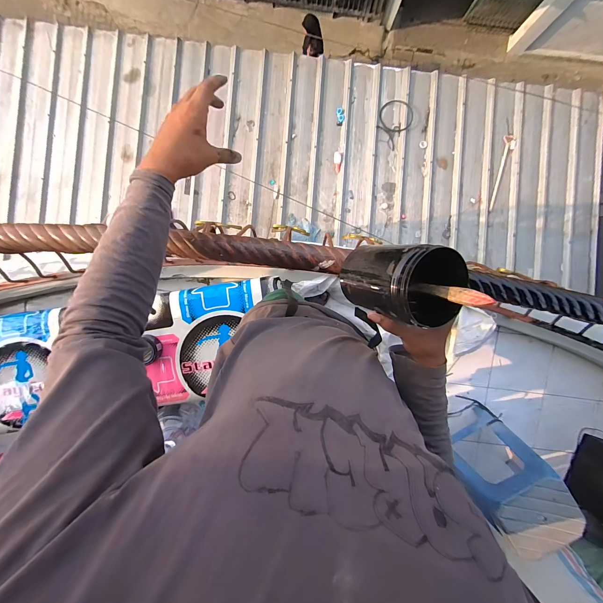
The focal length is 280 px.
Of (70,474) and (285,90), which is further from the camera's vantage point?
(285,90)

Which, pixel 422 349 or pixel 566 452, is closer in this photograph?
pixel 422 349

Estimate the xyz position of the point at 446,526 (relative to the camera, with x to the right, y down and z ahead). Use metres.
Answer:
(0.117, 0.181, 0.222)

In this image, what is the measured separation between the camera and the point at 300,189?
2.38 m

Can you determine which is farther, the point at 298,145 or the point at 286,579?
the point at 298,145

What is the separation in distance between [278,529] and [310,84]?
2.96 meters

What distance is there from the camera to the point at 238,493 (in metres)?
0.17

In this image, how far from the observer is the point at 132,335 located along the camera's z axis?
0.34 meters

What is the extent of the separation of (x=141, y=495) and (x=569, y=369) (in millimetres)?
1959

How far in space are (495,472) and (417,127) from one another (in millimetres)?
2531

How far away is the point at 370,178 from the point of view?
7.694ft

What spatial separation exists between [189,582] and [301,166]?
258.3 cm

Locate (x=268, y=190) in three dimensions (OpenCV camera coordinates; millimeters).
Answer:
(-275, -927, 2319)

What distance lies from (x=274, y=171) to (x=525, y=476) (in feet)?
8.10

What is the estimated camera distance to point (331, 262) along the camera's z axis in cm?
45.7

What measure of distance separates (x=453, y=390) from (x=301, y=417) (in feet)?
5.02

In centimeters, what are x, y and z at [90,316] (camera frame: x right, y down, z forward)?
(-23.2, 1.6, 30.6)

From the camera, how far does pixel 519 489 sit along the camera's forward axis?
108.2 centimetres

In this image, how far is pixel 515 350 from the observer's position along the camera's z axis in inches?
56.09

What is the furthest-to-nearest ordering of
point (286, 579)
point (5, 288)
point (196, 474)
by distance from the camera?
point (5, 288), point (196, 474), point (286, 579)

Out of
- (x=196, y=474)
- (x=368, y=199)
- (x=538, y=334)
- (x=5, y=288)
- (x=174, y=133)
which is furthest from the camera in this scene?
(x=368, y=199)

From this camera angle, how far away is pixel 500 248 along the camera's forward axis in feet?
7.86

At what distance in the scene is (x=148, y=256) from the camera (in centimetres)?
34.7
